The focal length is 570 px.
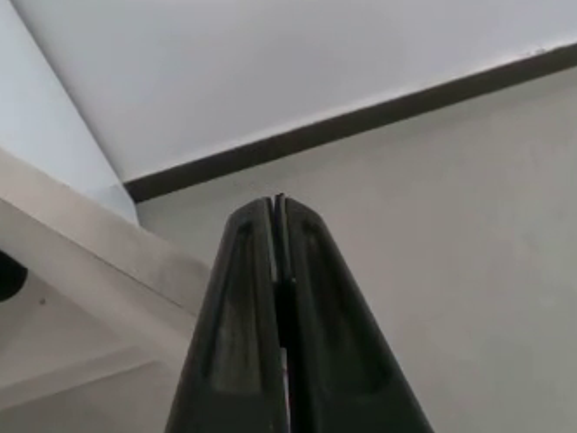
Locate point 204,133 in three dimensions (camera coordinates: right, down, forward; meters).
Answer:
(-0.155, -0.150, 1.031)

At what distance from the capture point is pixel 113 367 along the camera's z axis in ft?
3.23

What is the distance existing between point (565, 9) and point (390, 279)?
0.55 metres

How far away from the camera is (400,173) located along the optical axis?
1.13 meters

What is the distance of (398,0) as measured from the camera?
88.6 cm

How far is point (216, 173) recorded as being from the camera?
3.704 ft

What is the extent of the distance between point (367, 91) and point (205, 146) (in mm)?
317

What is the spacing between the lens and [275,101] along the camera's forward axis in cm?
102.1

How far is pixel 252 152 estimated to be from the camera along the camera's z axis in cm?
112.0

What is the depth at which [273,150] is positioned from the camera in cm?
113.2

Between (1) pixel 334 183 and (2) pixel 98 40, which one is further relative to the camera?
(1) pixel 334 183

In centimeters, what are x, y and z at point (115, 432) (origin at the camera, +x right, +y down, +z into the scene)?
(-30.7, 38.3, 96.6)

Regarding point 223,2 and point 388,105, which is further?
point 388,105

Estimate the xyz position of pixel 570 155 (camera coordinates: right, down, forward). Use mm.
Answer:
(531, -113, 1137)

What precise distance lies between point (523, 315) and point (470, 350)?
4.54 inches

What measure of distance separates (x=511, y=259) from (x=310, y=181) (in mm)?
396

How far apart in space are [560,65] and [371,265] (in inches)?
22.33

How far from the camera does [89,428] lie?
969 millimetres

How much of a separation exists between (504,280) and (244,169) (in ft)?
1.73

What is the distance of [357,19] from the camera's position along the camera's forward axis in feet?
2.93
